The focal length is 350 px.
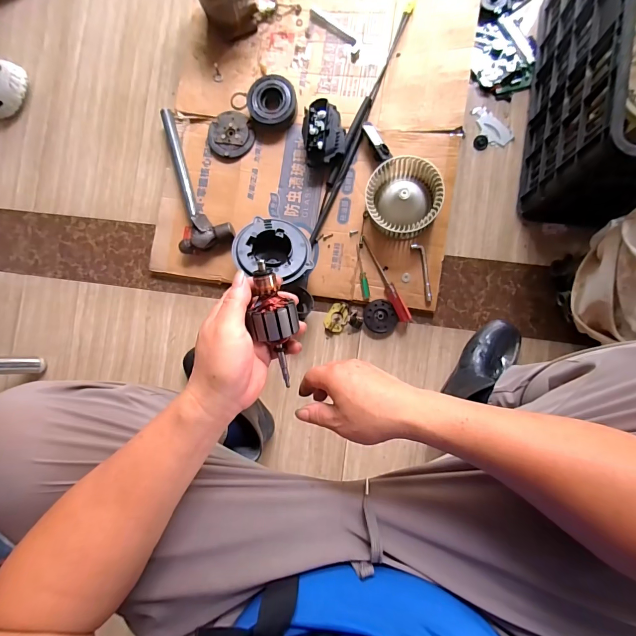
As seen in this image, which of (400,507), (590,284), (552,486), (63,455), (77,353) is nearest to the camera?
(552,486)

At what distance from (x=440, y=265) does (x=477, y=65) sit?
1.400 feet

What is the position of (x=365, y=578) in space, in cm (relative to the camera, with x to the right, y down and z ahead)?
(4.5, 24.6, 33.3)

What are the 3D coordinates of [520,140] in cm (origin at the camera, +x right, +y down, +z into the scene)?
(41.8, -36.6, 72.9)

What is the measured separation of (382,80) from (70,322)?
0.896 m

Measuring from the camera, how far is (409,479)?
0.386m

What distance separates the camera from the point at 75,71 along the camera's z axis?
863mm

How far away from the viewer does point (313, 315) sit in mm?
764

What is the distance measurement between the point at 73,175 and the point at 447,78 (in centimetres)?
87.4

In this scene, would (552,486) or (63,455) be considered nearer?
(552,486)

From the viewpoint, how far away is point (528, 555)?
12.58 inches

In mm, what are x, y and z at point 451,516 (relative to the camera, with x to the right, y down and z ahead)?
(135, 200, 356)

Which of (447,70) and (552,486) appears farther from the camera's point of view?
(447,70)

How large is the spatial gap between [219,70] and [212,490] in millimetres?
871

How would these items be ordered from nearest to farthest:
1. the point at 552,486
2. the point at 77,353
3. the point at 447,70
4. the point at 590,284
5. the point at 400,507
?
1. the point at 552,486
2. the point at 400,507
3. the point at 590,284
4. the point at 447,70
5. the point at 77,353

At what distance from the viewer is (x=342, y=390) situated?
0.328 meters

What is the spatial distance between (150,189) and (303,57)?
45.9cm

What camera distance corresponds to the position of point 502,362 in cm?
66.7

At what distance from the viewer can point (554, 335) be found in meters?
0.717

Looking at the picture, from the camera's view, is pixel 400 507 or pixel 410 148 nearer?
pixel 400 507

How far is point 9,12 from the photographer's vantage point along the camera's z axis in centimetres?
93.0

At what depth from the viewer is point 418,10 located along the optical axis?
0.742 metres

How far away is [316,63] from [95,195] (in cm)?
59.5
